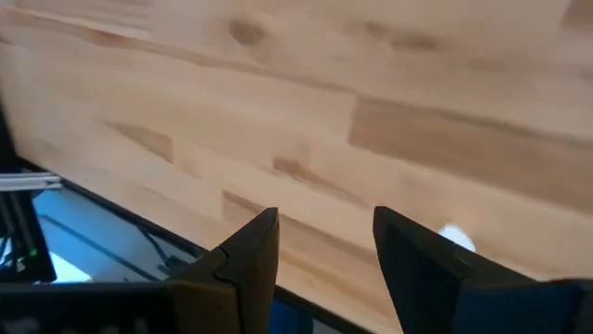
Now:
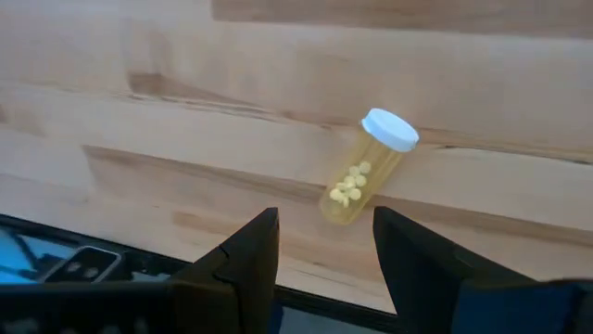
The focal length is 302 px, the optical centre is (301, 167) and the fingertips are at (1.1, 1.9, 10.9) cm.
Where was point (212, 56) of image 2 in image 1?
[338, 162]
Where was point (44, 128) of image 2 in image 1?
[198, 173]
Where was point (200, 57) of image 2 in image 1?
[330, 161]
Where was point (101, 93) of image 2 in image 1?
[249, 163]
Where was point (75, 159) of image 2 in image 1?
[213, 196]
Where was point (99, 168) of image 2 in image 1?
[230, 207]
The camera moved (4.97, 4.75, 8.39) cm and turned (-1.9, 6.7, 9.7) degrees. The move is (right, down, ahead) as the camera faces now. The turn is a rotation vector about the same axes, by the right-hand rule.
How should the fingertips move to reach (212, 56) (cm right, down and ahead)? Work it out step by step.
Match in image 1: (338, 162)
Lens distortion: small
With the camera's turn undone = (338, 162) rotated by (1.9, -6.7, -9.7) degrees = (300, 149)
Shift in y = 149 − 56 = 93 px
Pixels from centre = 149 − 167 = -18 px
Depth = (focal length × move down − pixels from centre × move ahead) ÷ shift = (302 × 4.75 − (-18) × 8.39) ÷ 93 = (1434.5 − (-151.02)) ÷ 93 = 1585.52 ÷ 93 = 17.0 cm
Right of the camera = (x − centre x) × depth ÷ focal length = (212 − 301) × 17.0 ÷ 302 = -5.0 cm
Down from the camera = (y − centre y) × depth ÷ focal length = (56 − 167) × 17.0 ÷ 302 = -6.2 cm
Offset = (right, down, depth) − fingertips = (-5.0, -6.2, 17.0) − (1.1, 1.9, 10.9) = (-6.1, -8.1, 6.1) cm
Would closing now pinch that exact spot? no
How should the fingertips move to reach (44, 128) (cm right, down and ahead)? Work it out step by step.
Match in image 1: (198, 173)
Lens distortion: small
With the camera's turn undone = (198, 173) rotated by (1.9, -6.7, -9.7) degrees = (159, 184)
Shift in x = 159 − 44 = 115 px
Pixels from centre = 159 − 301 = -142 px
Depth = (focal length × move right − pixels from centre × move ahead) ÷ shift = (302 × 4.97 − (-142) × 8.39) ÷ 115 = (1500.94 − (-1191.38)) ÷ 115 = 2692.32 ÷ 115 = 23.4 cm
Right of the camera ≈ -20.3 cm
Down from the camera ≈ -3.1 cm
Offset = (right, down, depth) − fingertips = (-20.3, -3.1, 23.4) − (1.1, 1.9, 10.9) = (-21.4, -5.0, 12.5) cm
Would closing now pinch that exact spot? no
